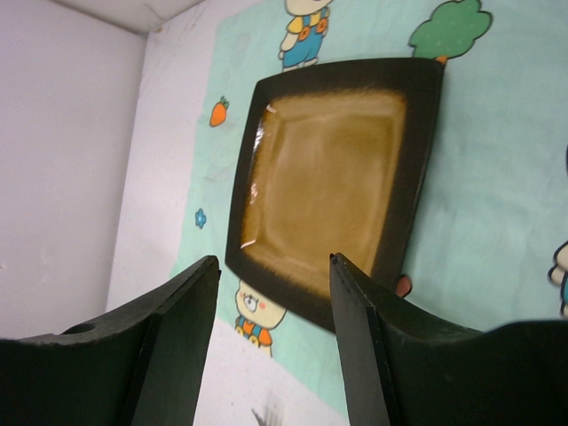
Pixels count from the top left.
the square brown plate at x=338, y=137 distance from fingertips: 162mm.
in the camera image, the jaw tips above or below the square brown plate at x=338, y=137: Below.
